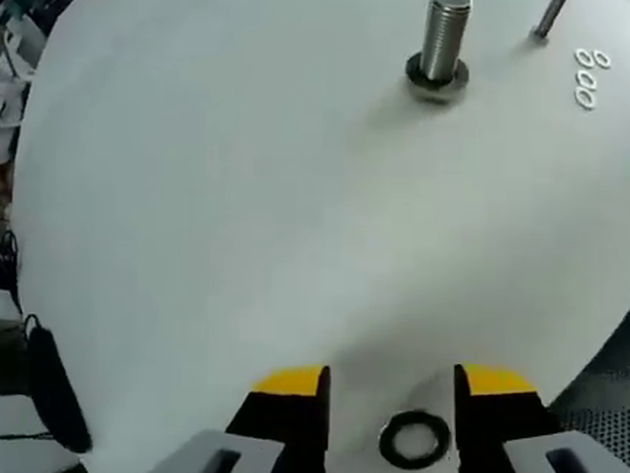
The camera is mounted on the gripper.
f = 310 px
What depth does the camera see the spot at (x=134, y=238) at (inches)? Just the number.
7.2
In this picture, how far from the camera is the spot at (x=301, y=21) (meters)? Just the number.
0.192
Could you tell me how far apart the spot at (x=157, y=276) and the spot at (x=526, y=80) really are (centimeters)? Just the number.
26.5
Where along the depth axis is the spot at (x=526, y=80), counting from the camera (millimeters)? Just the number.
146
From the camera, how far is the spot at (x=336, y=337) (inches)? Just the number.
5.6
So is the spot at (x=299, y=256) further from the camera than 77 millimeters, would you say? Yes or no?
yes
